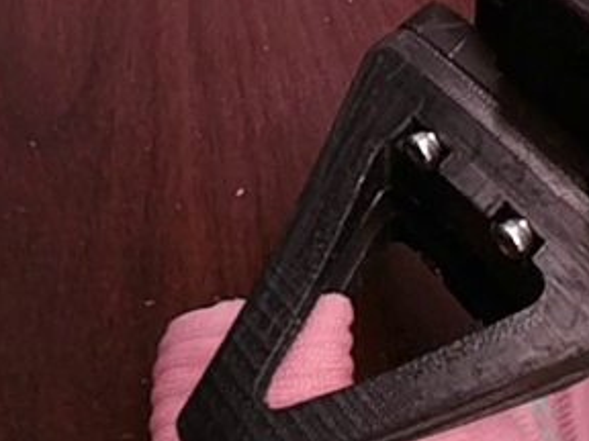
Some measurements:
In camera coordinates, the point at x=219, y=295 has a depth of 15.0 cm.
Straight-line distance, the point at x=86, y=407 to the point at x=313, y=190: 5.8 cm.
The estimated depth of the point at x=97, y=207 from the camera is 14.3 cm.
The point at x=408, y=423 and the point at x=97, y=207 sit about 7.9 cm from each other.
Checking the point at x=74, y=197 against the point at x=313, y=190, the one with less depth is the point at x=313, y=190.
